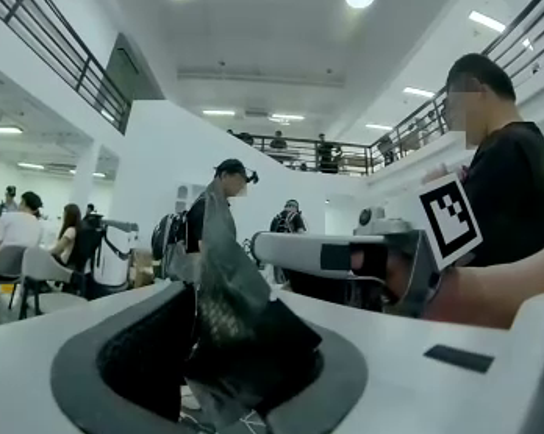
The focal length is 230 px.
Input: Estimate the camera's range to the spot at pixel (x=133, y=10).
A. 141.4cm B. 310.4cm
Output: B
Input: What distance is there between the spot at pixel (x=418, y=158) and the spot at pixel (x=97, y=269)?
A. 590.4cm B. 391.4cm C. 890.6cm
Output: A
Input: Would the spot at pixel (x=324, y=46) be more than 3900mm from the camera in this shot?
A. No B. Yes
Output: B
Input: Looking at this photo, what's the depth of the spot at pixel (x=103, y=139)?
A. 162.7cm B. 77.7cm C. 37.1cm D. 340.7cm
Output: D
